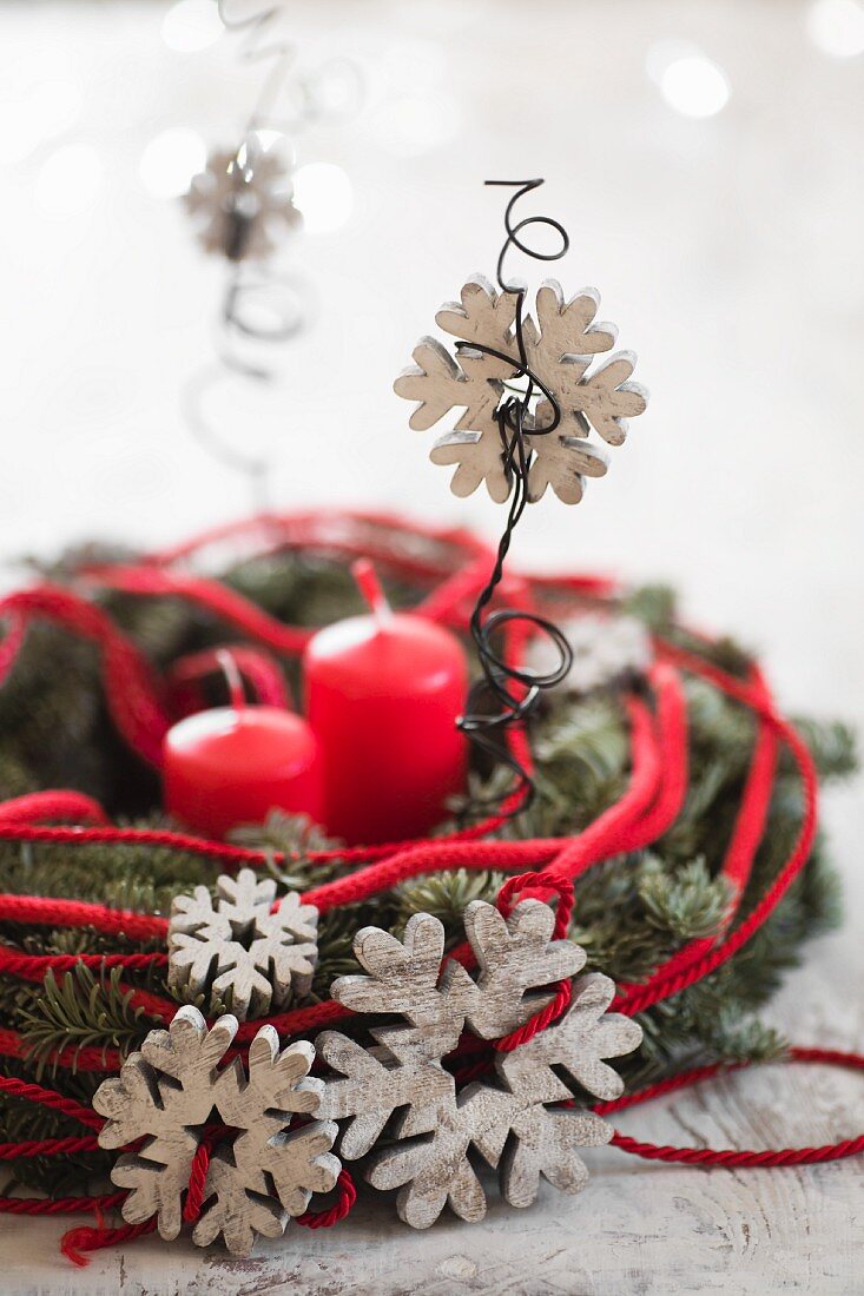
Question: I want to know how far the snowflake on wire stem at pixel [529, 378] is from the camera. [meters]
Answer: Approximately 0.672m

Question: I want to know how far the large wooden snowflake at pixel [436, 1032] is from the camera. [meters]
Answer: Approximately 0.667m

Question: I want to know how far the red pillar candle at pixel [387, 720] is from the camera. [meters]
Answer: Approximately 0.803m

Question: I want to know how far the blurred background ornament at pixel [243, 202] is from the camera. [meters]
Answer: Approximately 0.827m

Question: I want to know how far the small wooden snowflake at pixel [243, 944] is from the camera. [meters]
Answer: Approximately 0.683m

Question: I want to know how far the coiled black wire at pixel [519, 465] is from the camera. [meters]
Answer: Approximately 0.685m

